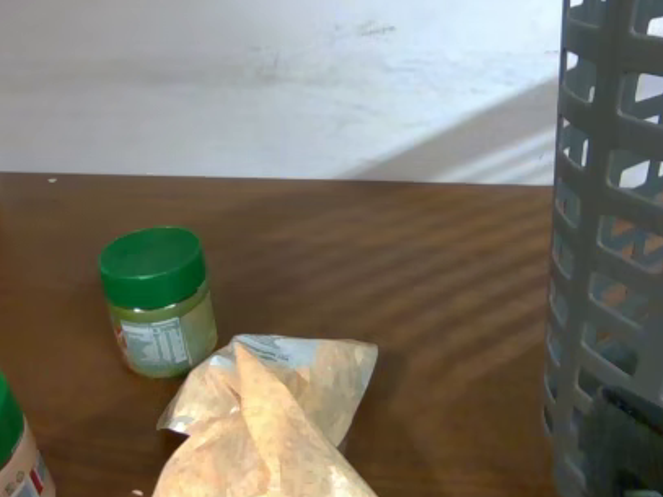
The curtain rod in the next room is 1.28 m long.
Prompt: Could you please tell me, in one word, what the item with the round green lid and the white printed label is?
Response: Jar

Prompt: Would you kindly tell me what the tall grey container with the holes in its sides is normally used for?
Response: It is normally used for holding or storing things, such as laundry or household items.

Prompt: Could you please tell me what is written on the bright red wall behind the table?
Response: The wall is actually white.

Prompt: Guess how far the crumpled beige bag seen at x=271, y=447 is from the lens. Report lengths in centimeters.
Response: 23.7

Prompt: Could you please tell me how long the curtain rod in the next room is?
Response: The curtain rod in the next room is 1.28 m long.

